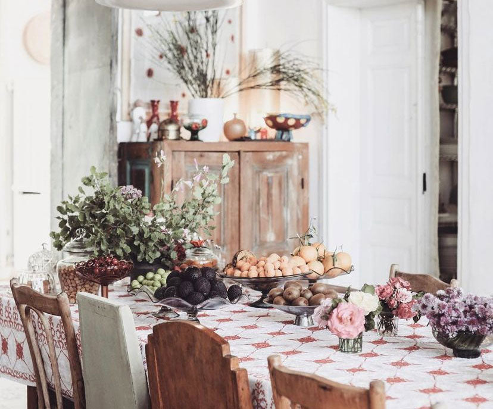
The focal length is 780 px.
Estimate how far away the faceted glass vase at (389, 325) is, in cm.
251.6
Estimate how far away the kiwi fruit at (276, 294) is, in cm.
271.1
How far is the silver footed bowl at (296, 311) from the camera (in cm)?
263.7
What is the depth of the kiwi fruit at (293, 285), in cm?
275.5
